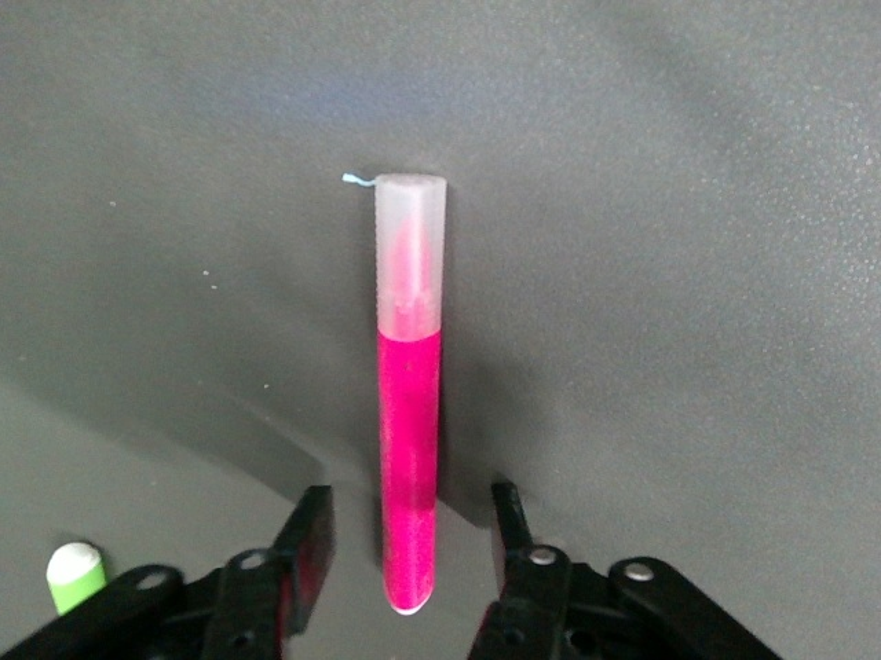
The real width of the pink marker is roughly 1.5 cm.
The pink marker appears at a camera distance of 11.3 cm.
